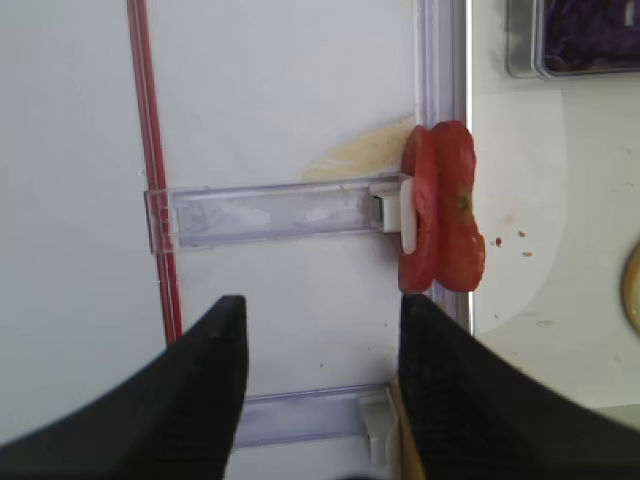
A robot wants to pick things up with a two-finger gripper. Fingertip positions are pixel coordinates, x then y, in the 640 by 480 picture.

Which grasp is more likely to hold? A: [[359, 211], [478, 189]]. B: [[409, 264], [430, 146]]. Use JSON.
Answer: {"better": "A", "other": "too_narrow"}

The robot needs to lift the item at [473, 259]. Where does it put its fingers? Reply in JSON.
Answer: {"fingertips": [[359, 213], [479, 199]]}

